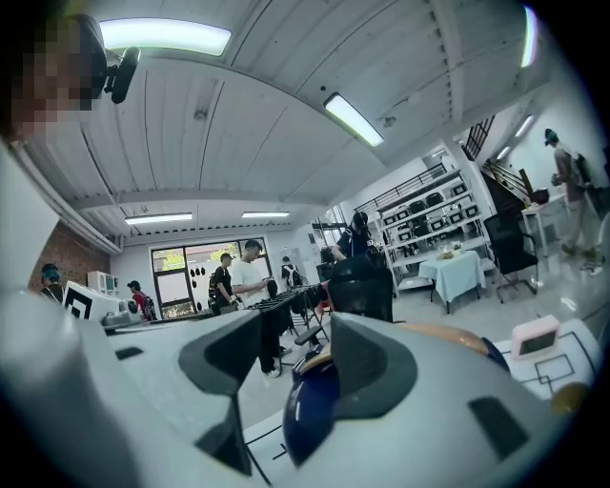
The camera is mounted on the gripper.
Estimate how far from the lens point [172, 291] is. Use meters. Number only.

2.962

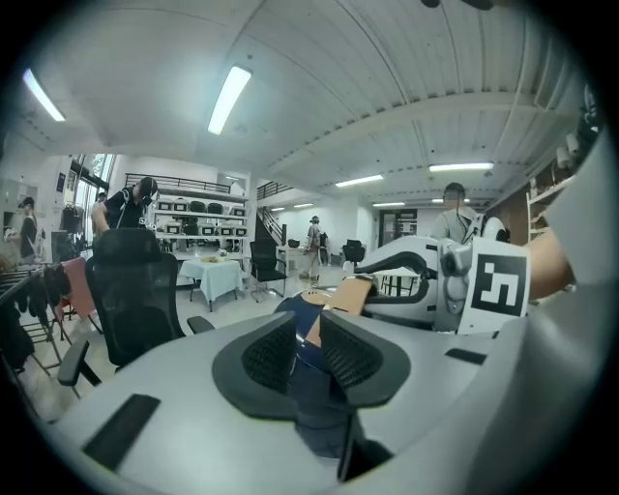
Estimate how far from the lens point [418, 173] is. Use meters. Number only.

2.906

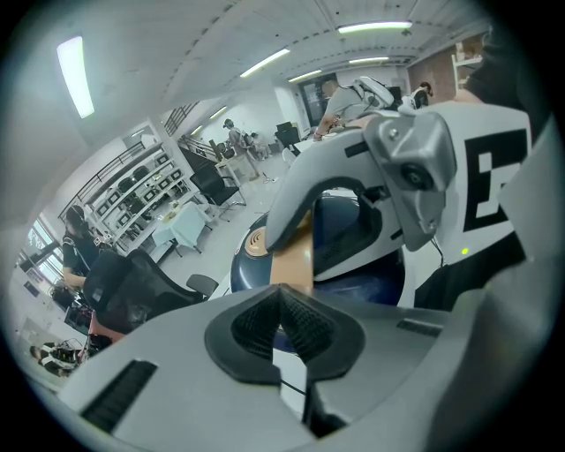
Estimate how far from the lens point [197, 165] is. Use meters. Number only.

4.954

